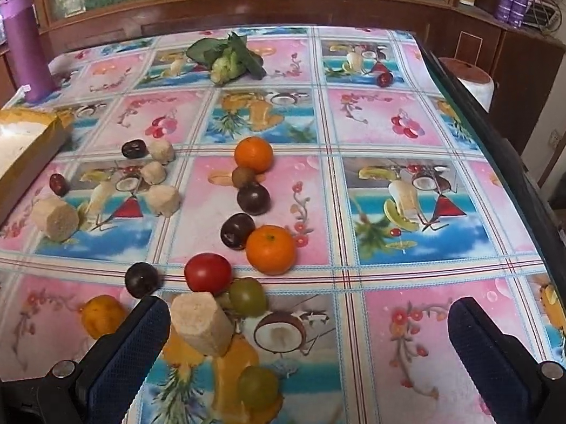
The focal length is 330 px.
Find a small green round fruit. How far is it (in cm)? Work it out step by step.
Pixel: (248, 295)
Opposite edges: (230, 298), (266, 296)
Apparent size = sqrt((266 - 230)**2 + (298 - 296)**2) = 36 px
Actual size ~ 2.3 cm
Depth = focal length * actual size / apparent size = 330 * 2.3 / 36 = 21.1 cm
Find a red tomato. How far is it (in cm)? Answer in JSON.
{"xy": [206, 271], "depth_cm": 20.4}
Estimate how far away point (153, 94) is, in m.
0.417
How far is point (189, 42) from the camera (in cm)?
51.5
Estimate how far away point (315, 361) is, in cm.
19.0
